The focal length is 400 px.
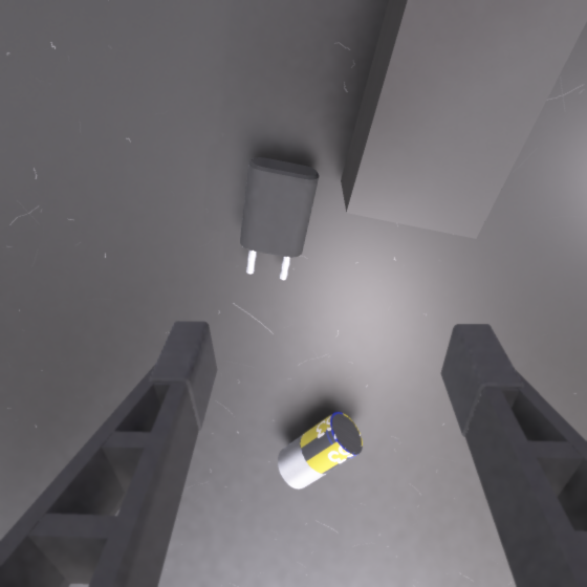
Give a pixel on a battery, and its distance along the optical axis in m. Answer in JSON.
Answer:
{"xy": [320, 451], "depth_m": 0.284}

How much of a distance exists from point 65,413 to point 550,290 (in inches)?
14.07

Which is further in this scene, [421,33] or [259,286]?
[259,286]

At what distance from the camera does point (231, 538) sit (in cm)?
42.5

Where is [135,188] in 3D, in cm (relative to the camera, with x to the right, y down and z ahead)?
(-8.3, -5.5, 20.8)

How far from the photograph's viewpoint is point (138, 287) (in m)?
0.244

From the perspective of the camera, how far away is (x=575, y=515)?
0.072m

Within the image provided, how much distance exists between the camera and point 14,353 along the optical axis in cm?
28.1

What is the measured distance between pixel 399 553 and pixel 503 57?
1.541 feet

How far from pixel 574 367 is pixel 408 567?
0.322 m

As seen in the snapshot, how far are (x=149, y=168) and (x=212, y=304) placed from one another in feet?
0.289

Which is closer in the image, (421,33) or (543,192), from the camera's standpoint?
(421,33)

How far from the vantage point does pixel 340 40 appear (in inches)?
6.61

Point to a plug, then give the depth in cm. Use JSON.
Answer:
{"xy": [277, 210], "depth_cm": 19.3}

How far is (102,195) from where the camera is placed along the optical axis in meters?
0.211

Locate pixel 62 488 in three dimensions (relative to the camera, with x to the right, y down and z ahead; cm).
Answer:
(-3.8, 3.2, 6.6)

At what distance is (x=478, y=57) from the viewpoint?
13.4 cm

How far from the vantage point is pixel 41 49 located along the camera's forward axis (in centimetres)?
17.4
